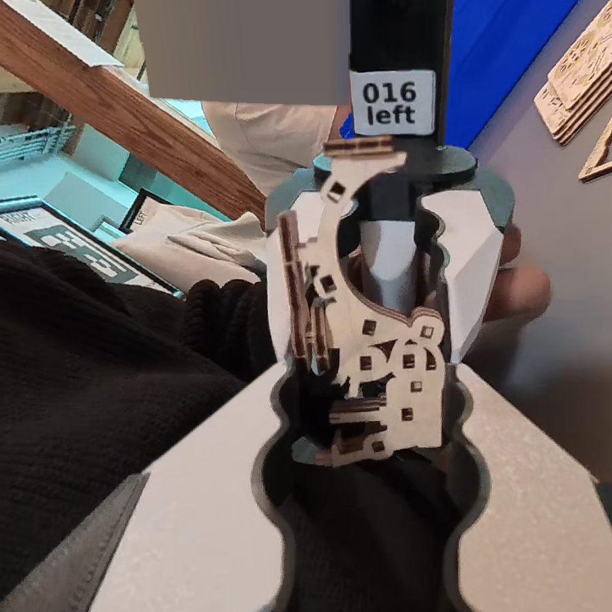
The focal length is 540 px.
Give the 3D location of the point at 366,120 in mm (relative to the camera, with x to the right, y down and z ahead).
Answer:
(31, -83, 276)

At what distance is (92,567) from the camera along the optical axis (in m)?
0.074

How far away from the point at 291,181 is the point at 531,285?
0.111 m

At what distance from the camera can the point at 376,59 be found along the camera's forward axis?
0.832 ft

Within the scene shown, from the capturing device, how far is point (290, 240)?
148 mm

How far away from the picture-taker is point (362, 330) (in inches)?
5.69

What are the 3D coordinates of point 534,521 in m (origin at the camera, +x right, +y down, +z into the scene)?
(0.035, 0.033, 0.075)

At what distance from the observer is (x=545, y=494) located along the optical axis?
0.263ft

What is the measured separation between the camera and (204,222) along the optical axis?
160.2 cm

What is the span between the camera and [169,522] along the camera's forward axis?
82 millimetres

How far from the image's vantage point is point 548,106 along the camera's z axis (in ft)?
1.258

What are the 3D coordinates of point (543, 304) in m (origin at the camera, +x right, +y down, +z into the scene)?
(0.103, 0.001, 0.227)

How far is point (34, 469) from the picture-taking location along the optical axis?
22.6cm
